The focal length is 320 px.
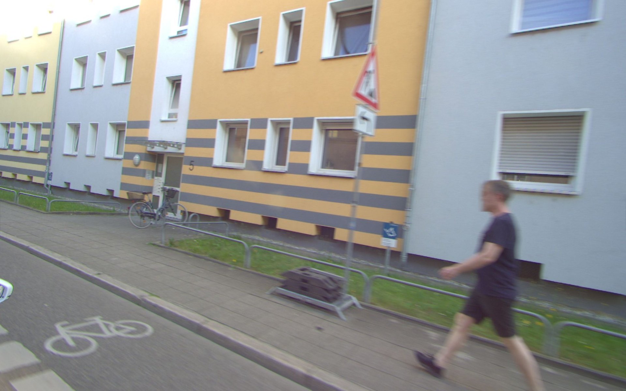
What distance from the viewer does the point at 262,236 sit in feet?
28.9

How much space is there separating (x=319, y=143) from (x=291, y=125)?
2.83 ft

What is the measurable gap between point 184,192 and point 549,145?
373 inches

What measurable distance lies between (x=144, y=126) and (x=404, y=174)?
935cm

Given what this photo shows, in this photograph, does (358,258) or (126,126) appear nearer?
(358,258)

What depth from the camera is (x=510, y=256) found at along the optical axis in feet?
8.39

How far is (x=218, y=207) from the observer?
947cm

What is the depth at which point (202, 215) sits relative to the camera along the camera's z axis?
1007 cm

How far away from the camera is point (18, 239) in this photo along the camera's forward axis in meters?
6.30

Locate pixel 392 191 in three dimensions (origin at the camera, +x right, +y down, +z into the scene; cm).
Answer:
(168, -26, 697)

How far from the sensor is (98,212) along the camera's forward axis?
1063 centimetres

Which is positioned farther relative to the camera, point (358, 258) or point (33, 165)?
point (33, 165)

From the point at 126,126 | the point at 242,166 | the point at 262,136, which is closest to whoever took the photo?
the point at 262,136

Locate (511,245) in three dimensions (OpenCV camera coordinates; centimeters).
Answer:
(152, 31, 249)

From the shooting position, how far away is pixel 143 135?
37.4 feet

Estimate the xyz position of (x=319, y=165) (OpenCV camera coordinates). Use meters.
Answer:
(0.12, -0.96, 8.26)

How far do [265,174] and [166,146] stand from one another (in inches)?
158

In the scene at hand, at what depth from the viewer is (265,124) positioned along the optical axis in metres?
8.73

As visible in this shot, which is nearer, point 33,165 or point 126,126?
point 126,126

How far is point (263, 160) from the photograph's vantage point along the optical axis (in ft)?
28.7

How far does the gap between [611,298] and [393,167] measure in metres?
4.18

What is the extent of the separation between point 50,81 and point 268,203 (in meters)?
14.1

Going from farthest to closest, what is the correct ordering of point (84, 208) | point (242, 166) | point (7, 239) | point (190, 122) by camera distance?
point (84, 208)
point (190, 122)
point (242, 166)
point (7, 239)
